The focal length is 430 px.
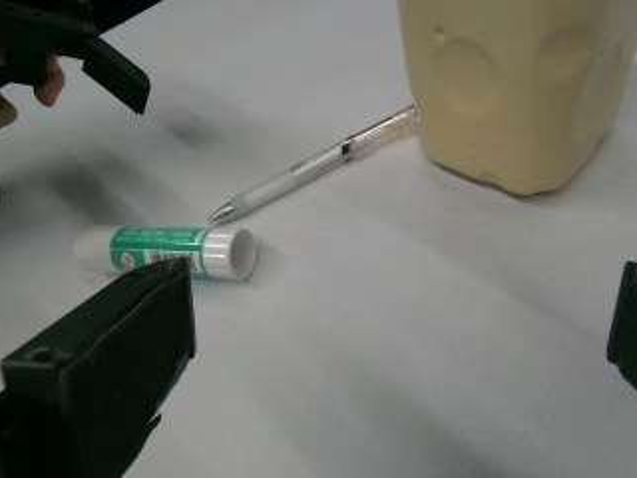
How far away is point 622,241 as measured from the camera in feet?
0.55

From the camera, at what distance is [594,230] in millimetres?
174

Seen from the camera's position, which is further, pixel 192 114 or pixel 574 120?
pixel 192 114

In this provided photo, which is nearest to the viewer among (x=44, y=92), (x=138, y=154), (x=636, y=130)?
(x=636, y=130)

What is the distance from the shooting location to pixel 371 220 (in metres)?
0.22

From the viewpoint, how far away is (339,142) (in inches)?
9.92

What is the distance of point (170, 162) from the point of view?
1.011 ft

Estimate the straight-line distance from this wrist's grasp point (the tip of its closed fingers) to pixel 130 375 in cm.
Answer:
6.5

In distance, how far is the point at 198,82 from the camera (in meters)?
0.38

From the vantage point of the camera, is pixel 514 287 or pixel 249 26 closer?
pixel 514 287

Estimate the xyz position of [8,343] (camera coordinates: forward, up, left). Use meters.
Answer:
(0.242, -0.055, 0.163)

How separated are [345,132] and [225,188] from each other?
3.20 inches

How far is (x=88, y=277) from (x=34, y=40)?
0.13 metres

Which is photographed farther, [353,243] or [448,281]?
[353,243]

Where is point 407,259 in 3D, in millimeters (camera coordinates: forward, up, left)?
(196, -10, -41)

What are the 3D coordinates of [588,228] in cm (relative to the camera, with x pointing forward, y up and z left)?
(17.6, 0.5, -11.6)

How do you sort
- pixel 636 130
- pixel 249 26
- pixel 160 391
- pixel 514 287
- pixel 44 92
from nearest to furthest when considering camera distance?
pixel 160 391 < pixel 514 287 < pixel 636 130 < pixel 44 92 < pixel 249 26

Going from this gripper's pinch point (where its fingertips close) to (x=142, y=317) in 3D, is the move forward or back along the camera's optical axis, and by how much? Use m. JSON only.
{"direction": "back", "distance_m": 0.039}

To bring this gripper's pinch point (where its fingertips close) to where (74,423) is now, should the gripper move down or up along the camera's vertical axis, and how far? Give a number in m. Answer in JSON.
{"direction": "down", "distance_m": 0.017}

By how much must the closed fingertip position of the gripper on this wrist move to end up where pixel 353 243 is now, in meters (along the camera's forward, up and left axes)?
(0.100, 0.004, 0.001)

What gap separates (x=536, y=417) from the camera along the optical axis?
0.455 feet

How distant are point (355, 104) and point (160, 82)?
0.20m

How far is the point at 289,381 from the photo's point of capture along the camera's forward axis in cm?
17.6

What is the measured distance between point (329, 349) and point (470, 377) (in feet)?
0.19

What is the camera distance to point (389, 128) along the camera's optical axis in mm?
250

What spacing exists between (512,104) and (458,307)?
0.08 metres

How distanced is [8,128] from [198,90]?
0.20 metres
